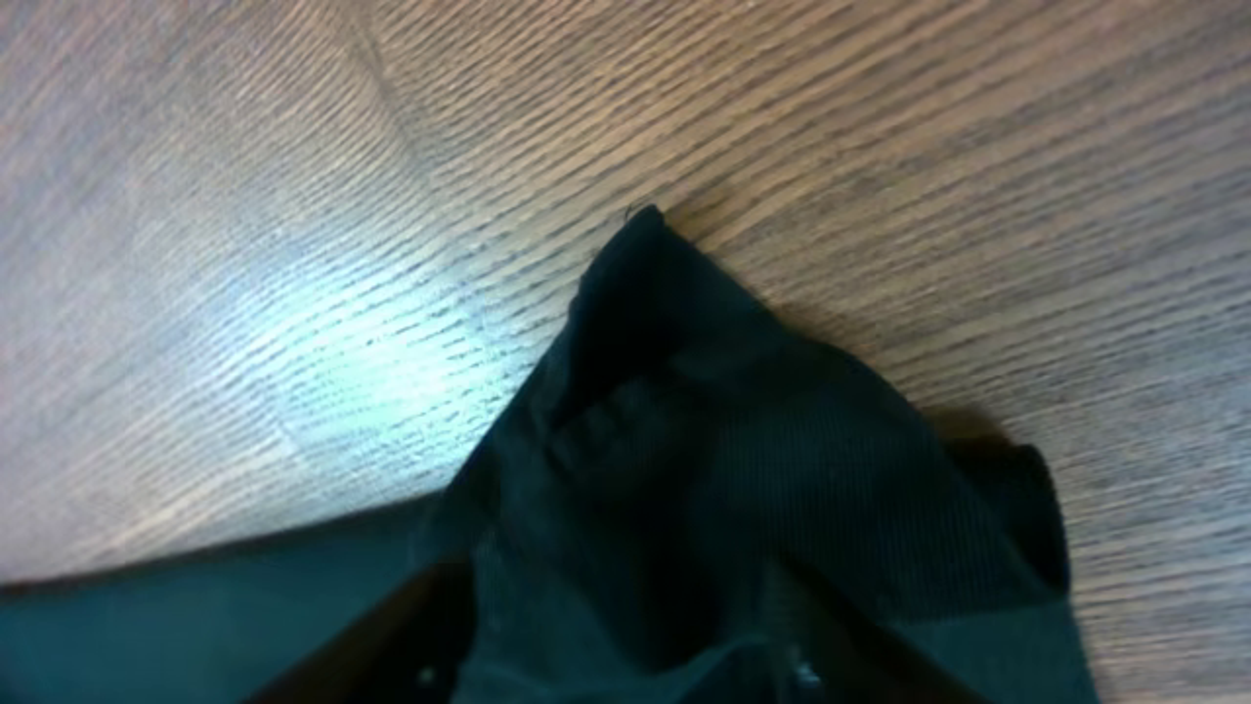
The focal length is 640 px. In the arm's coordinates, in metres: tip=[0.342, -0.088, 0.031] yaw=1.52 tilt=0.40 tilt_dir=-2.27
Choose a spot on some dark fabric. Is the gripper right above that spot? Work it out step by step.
Dark fabric: pixel (724, 527)
Where the gripper would land: (679, 486)
Error right in the image: about 0.009 m
Error up in the image: about -0.008 m
Image right, in the arm's axes = (cos(yaw), sin(yaw)) = (cos(1.52), sin(1.52)) = (0.051, 0.999)
Image up, in the arm's axes = (-sin(yaw), cos(yaw)) = (-0.999, 0.051)
Move = error right * image right + error up * image up = 0.009 * (0.051, 0.999) + (-0.008) * (-0.999, 0.051) = (0.008, 0.009) m
Goal = tip + move = (0.342, -0.088) + (0.008, 0.009) = (0.350, -0.079) m
Distance to move = sqrt(0.008^2 + 0.009^2) = 0.012 m
Lined up (within 0.02 m)? 0.012 < 0.02, so yes
